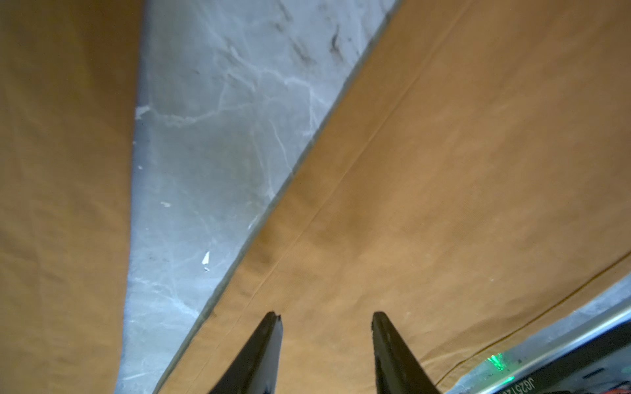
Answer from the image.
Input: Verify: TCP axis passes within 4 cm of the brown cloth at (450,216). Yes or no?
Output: No.
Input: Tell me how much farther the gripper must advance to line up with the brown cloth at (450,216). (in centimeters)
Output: 3.0
